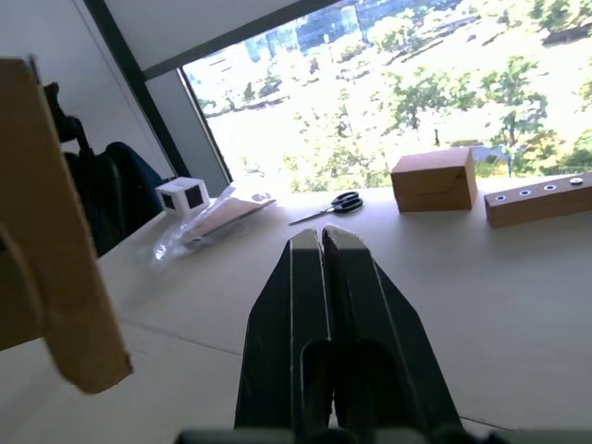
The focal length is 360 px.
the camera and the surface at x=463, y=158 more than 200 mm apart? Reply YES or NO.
YES
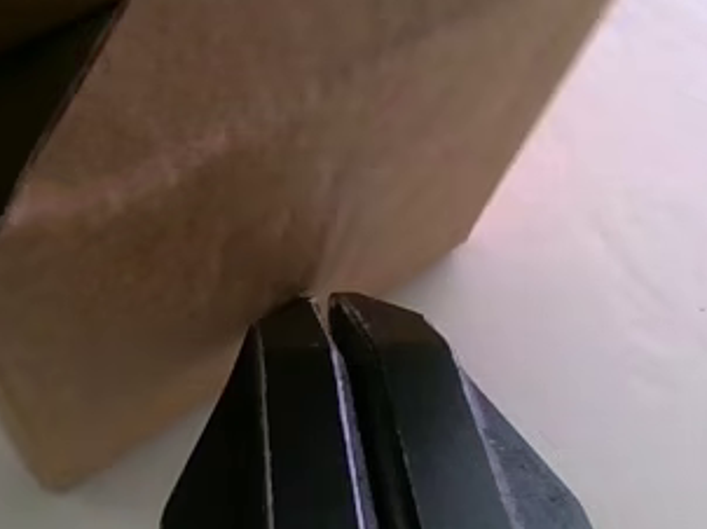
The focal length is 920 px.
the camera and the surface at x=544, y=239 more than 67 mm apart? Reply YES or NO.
YES
